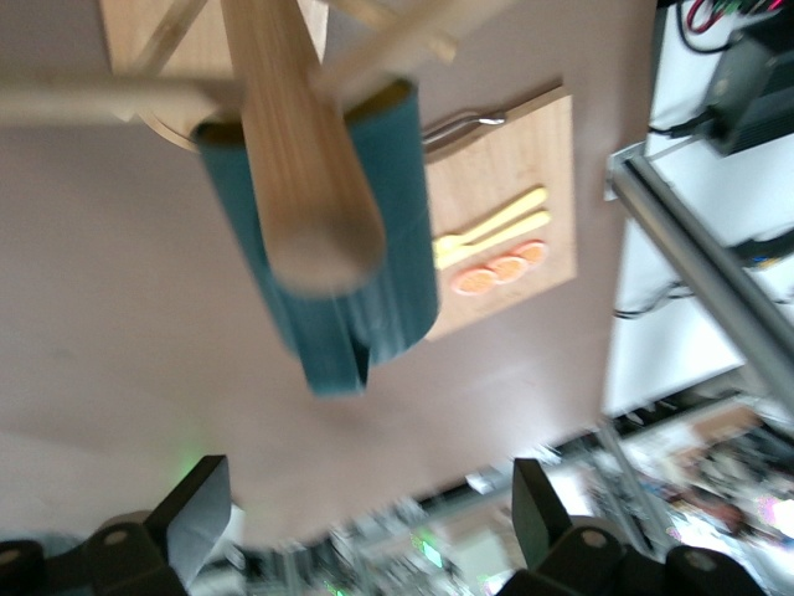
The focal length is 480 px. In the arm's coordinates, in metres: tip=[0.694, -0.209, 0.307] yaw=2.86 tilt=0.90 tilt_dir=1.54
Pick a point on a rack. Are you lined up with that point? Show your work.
Rack: pixel (304, 162)
Going straight down, the gripper lands at: (345, 394)
Gap right in the image ≈ 0.003 m
Gap up in the image ≈ 0.104 m
Image right, in the arm's axes = (cos(yaw), sin(yaw)) = (cos(2.86), sin(2.86)) = (-0.961, 0.278)
Image up, in the arm's axes = (-sin(yaw), cos(yaw)) = (-0.278, -0.961)
Move = gap right × image right + gap up × image up = 0.003 × (-0.961, 0.278) + 0.104 × (-0.278, -0.961) = (-0.032, -0.099) m
Target = tip + move = (0.694, -0.209) + (-0.032, -0.099) = (0.662, -0.308) m
Distance to move = √((-0.032)² + (-0.099)²) = 0.104 m
Lined up (within 0.02 m)? 0.104 ≥ 0.02, so no
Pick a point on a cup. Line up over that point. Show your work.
Cup: pixel (403, 224)
Going straight down, the gripper lands at: (345, 394)
Gap right in the image ≈ 0.031 m
Gap up in the image ≈ 0.062 m
Image right, in the arm's axes = (cos(yaw), sin(yaw)) = (cos(2.86), sin(2.86)) = (-0.961, 0.278)
Image up, in the arm's axes = (-sin(yaw), cos(yaw)) = (-0.278, -0.961)
Move = gap right × image right + gap up × image up = 0.031 × (-0.961, 0.278) + 0.062 × (-0.278, -0.961) = (-0.047, -0.051) m
Target = tip + move = (0.694, -0.209) + (-0.047, -0.051) = (0.647, -0.260) m
Distance to move = √((-0.047)² + (-0.051)²) = 0.069 m
Already lined up (within 0.02 m)? 0.069 ≥ 0.02, so no
